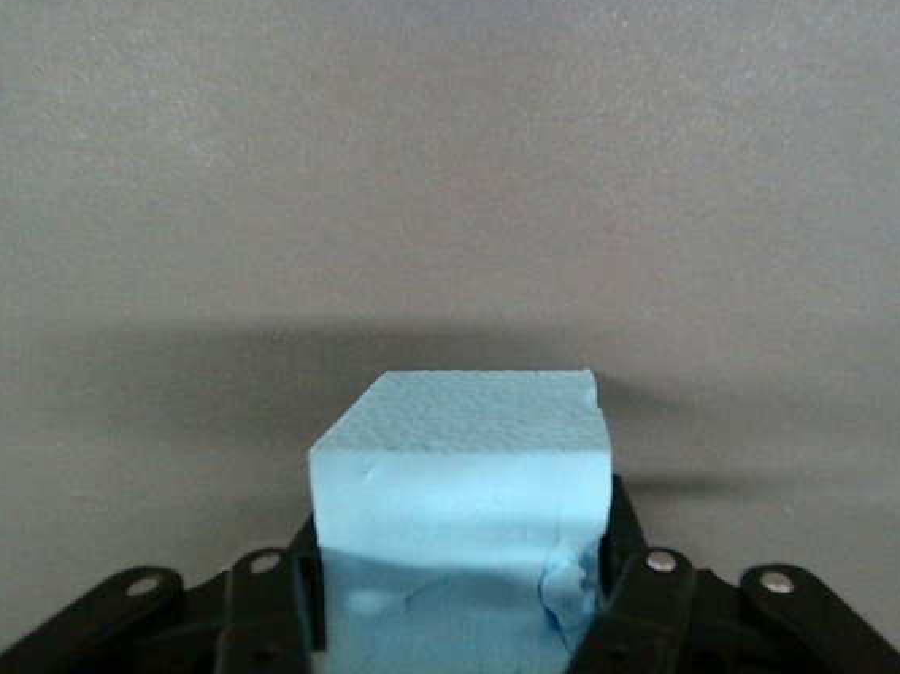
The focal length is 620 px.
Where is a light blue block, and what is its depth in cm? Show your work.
Position in the image: (461, 484)
Edges: (316, 522), (605, 522)
Size in pixels = 605 − 316 = 289 px
Actual size ≈ 5.6 cm
Distance from the camera = focal length × actual size / size in pixels = 620 × 5.6 / 289 = 12.0 cm
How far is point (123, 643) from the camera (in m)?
0.10
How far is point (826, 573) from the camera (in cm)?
16.9
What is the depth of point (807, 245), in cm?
15.9
